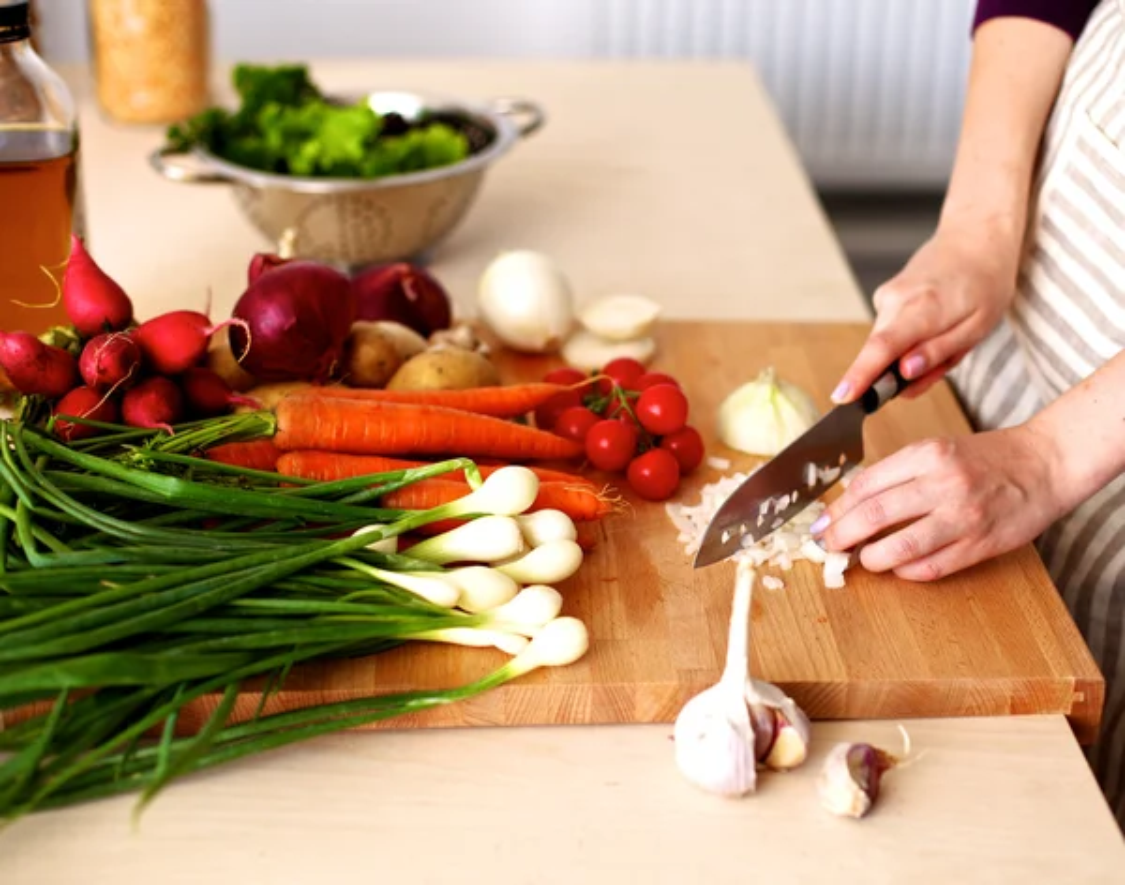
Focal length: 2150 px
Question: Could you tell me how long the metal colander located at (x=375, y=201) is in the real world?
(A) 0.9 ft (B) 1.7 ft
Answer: A

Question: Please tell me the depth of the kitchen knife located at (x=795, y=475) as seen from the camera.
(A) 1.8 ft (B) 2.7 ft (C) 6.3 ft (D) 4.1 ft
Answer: D

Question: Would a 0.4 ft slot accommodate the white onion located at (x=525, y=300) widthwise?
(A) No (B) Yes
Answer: B

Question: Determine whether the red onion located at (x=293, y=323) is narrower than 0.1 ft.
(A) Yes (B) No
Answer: B

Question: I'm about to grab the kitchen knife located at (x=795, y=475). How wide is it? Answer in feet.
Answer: 0.1 ft

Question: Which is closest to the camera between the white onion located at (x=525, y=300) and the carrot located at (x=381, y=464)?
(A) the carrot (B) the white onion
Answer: A

